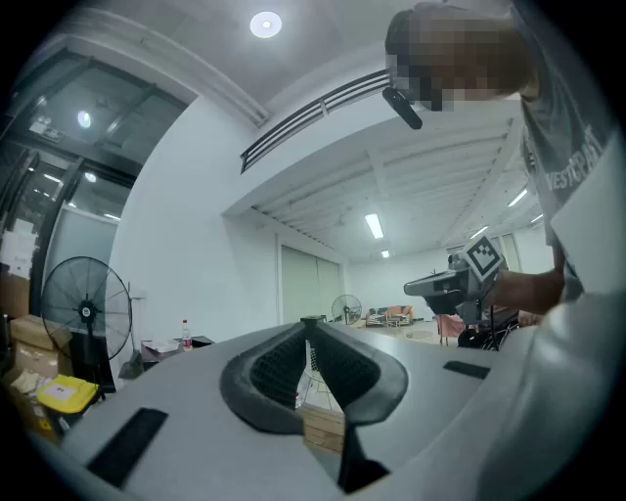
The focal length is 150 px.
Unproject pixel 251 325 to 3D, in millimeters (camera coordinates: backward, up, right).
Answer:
(-1943, -1091, -848)

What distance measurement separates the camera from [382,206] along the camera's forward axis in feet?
7.899

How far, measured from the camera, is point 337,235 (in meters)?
3.670

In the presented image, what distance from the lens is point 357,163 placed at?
1527 millimetres

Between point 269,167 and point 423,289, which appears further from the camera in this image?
point 269,167

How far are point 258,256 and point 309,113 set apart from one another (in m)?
2.299

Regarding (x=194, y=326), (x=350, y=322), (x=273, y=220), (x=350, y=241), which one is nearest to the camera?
(x=194, y=326)

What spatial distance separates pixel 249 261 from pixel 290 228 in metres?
1.263

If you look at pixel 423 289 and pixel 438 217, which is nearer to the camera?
pixel 423 289

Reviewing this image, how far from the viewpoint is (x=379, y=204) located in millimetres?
2353

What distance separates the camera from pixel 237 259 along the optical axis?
1990 mm

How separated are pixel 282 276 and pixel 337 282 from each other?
3067mm

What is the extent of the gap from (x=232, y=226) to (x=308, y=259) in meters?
2.327

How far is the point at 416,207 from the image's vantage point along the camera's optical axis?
2.390 metres

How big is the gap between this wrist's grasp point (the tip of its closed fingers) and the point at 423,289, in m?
0.254

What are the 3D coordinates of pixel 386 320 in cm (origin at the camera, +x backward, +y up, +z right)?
(-438.5, -235.5, 259.8)

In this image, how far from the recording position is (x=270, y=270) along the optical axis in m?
2.524

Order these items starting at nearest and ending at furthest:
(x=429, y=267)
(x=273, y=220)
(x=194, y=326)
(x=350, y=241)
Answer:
(x=194, y=326), (x=273, y=220), (x=350, y=241), (x=429, y=267)

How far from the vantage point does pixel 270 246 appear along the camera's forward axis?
8.674 ft

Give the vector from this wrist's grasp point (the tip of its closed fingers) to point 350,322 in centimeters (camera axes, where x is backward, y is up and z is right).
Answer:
(-348.6, -183.8, 106.7)

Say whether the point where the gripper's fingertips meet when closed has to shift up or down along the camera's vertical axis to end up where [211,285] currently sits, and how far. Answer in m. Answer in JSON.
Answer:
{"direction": "down", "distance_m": 0.369}

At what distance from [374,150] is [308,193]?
1.053 m

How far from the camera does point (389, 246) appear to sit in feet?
15.010

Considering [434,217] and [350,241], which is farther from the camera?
[350,241]

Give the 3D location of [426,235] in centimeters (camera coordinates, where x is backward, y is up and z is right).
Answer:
(-370.4, 46.4, 347.8)

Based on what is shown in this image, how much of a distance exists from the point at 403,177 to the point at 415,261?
477.9cm

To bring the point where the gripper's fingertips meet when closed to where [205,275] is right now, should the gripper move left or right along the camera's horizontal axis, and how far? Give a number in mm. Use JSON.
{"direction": "left", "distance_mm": 1265}
